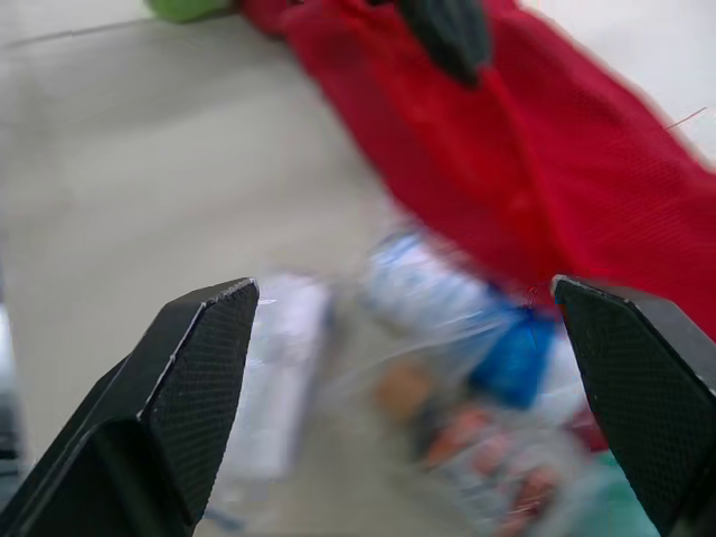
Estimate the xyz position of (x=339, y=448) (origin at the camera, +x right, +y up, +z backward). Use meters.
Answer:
(-0.007, -0.058, -0.143)

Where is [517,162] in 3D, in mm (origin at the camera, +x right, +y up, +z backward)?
(75, 51, -207)

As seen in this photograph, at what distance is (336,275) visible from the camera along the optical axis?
0.582 ft

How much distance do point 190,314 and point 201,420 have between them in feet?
0.055

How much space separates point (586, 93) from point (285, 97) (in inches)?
6.55

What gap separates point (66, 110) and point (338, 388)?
0.668ft

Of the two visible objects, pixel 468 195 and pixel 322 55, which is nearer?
pixel 468 195

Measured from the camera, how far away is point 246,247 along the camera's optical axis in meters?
0.182

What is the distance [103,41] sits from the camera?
0.258 m

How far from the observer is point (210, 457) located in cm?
7.2

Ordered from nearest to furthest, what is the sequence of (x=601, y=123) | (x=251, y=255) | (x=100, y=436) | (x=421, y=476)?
(x=100, y=436), (x=421, y=476), (x=251, y=255), (x=601, y=123)

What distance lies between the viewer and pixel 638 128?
229 millimetres

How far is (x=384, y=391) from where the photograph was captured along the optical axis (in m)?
0.154

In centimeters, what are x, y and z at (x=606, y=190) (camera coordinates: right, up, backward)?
(11.8, 3.8, -20.7)

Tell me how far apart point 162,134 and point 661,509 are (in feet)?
0.767

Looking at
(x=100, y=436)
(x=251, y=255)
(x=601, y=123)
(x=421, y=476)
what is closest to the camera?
(x=100, y=436)

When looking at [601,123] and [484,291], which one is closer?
[484,291]

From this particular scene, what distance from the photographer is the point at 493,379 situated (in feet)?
0.476

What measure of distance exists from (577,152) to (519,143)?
3.3cm

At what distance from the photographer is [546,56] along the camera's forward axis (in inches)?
9.98

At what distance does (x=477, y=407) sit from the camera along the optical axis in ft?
0.491

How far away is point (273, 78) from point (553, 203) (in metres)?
0.163

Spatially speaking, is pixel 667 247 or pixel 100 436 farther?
pixel 667 247
